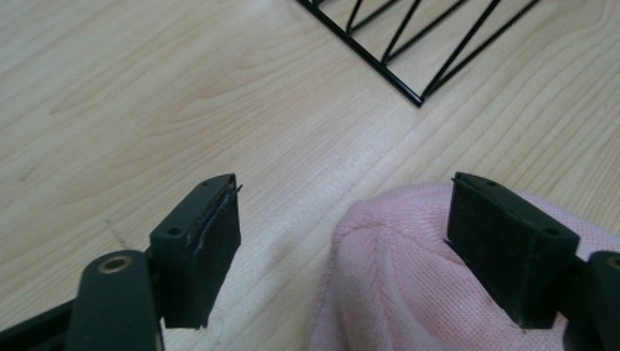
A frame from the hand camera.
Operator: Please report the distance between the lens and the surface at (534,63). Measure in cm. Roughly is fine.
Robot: It's roughly 19cm from the lens.
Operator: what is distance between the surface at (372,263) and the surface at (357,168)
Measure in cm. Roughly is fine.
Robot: 5cm or so.
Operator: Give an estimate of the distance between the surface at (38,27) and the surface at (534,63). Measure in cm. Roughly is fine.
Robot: Roughly 32cm.
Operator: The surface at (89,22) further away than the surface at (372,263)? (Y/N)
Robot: Y
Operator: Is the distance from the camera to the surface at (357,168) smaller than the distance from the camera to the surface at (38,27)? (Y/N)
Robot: Y
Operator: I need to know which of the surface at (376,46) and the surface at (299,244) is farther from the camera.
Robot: The surface at (376,46) sits farther back.
